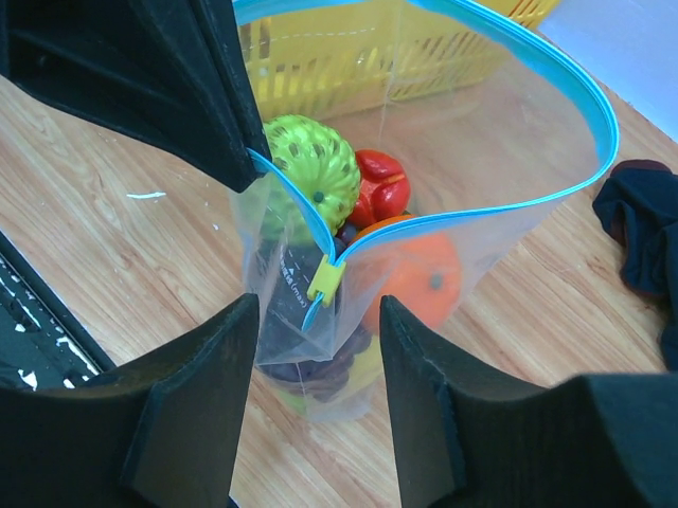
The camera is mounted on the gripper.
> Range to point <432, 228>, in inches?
6.0 inches
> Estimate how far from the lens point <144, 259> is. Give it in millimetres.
363 millimetres
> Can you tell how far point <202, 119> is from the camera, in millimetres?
131 millimetres
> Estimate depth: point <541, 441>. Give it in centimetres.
4.1 centimetres
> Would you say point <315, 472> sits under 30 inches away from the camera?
Yes
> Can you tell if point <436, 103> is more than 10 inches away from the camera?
Yes
